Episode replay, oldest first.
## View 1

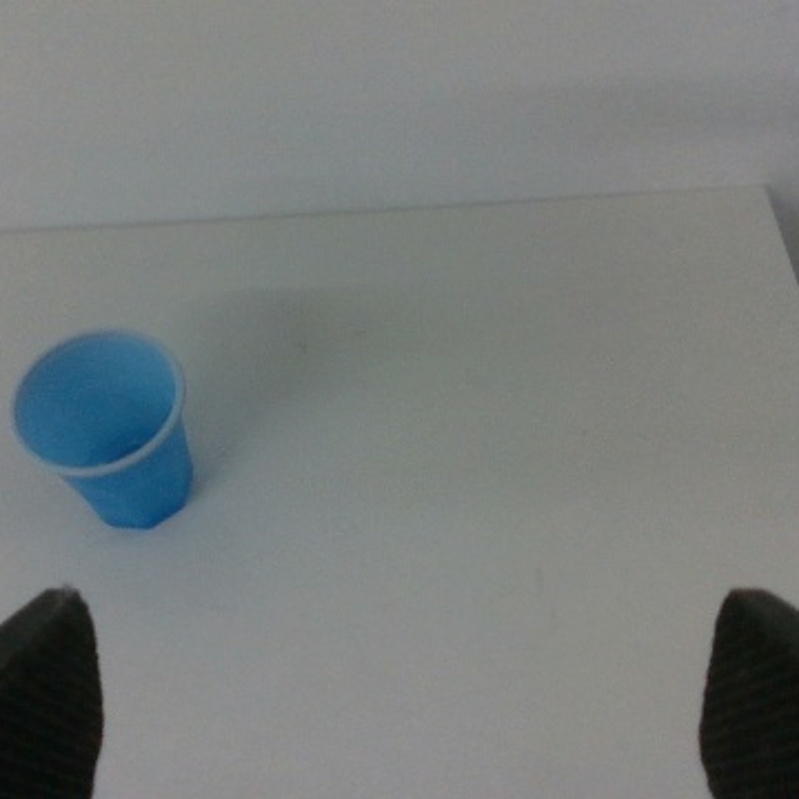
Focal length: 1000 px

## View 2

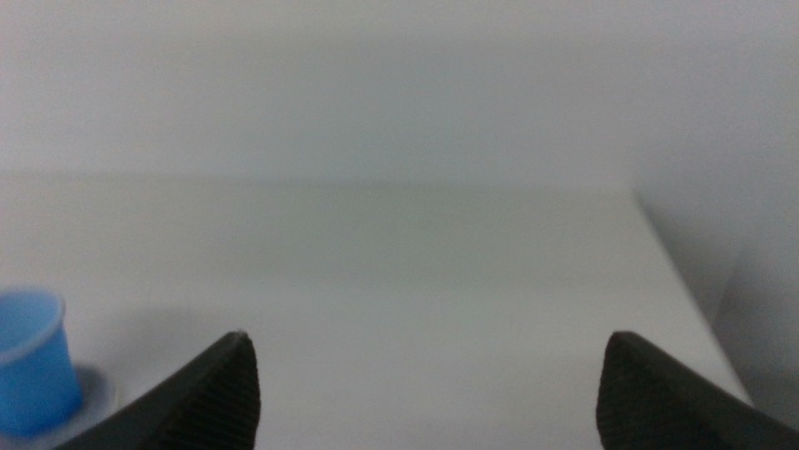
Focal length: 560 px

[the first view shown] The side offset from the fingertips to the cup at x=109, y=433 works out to 0.120 m left.
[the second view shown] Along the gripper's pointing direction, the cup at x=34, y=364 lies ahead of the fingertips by 0.174 m.
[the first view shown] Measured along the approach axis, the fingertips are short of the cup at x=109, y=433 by 0.341 m.
